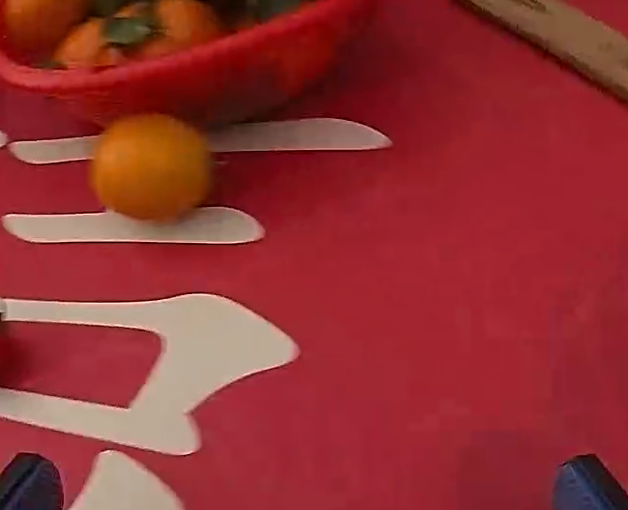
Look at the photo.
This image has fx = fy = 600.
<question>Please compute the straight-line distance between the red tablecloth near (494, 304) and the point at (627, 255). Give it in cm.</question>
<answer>The distance is about 4.4 centimeters.</answer>
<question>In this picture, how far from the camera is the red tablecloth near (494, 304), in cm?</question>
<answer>15.1 centimeters or so.</answer>
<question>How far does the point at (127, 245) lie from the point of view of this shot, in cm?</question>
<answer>The point at (127, 245) sits about 18.1 centimeters away.</answer>
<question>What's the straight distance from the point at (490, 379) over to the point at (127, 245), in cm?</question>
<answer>Roughly 11.5 centimeters in a straight line.</answer>
